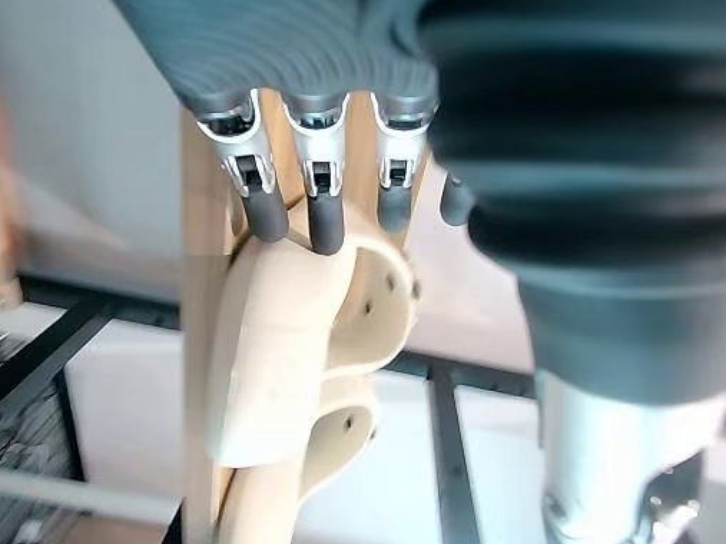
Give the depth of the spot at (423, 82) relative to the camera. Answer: Roughly 3.0 inches
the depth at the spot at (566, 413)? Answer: Roughly 2.7 inches
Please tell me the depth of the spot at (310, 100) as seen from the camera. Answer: Roughly 3.4 inches
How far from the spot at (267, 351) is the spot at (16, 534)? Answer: Roughly 53.4 inches
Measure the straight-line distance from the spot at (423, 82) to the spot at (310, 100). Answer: Roughly 0.9 inches
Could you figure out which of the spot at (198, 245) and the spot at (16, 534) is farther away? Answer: The spot at (16, 534)
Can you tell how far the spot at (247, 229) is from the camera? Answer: Roughly 5.1 inches
